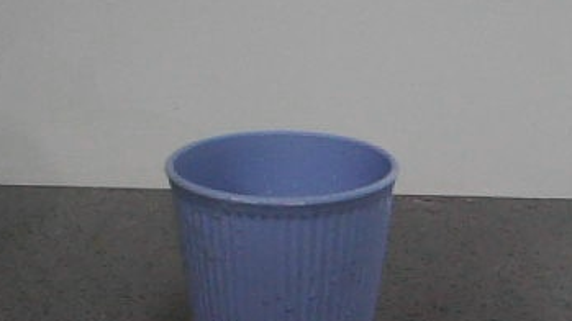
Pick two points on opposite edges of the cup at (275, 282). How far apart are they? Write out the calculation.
True size: about 6.7 cm
Opposite edges: (190, 298), (382, 264)
Size in pixels = sqrt((382 - 190)^2 + (298 - 264)^2) = 195 px
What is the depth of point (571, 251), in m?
0.48
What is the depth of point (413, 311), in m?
0.41
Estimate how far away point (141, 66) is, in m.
0.55
